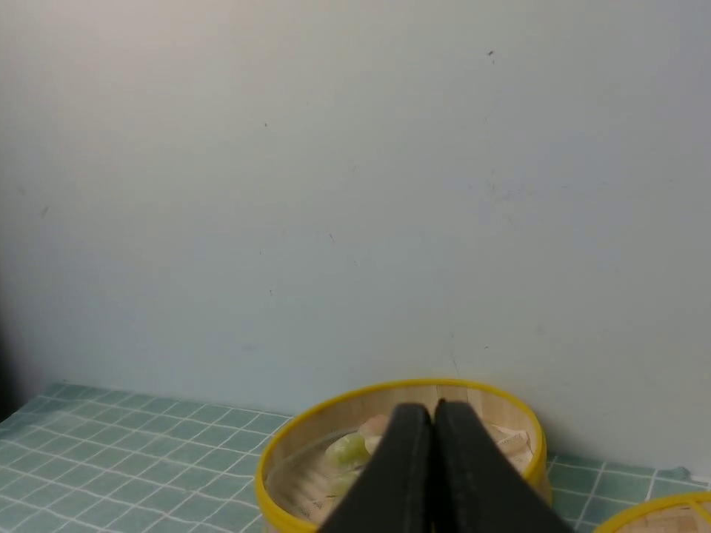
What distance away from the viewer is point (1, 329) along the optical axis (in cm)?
115.9

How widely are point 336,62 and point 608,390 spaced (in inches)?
16.16

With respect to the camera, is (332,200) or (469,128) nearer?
(469,128)

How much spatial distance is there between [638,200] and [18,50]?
787 mm

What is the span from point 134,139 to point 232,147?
15.3 cm

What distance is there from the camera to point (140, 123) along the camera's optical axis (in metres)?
0.83

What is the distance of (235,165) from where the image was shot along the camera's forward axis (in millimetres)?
775

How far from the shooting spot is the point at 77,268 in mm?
994

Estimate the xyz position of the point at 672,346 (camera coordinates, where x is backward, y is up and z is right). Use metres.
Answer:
(-0.573, -0.071, 0.280)

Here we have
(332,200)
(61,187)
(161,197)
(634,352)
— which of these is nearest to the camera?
(634,352)

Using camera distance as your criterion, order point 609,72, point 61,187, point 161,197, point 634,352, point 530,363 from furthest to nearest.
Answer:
1. point 61,187
2. point 161,197
3. point 530,363
4. point 634,352
5. point 609,72

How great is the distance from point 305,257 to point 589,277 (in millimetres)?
318

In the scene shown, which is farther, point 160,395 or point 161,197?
point 160,395

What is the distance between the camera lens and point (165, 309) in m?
0.92

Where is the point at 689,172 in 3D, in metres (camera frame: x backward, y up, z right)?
(-0.524, 0.076, 0.268)

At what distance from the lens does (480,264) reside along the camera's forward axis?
649 mm

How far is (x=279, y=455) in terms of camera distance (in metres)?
0.66

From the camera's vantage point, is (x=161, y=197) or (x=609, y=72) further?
(x=161, y=197)

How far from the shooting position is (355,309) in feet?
2.46

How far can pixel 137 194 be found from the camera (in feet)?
2.88

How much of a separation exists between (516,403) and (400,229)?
0.21 meters

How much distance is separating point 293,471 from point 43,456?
404 mm

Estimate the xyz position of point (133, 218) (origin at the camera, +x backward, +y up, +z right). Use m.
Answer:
(-0.896, 0.062, -0.284)
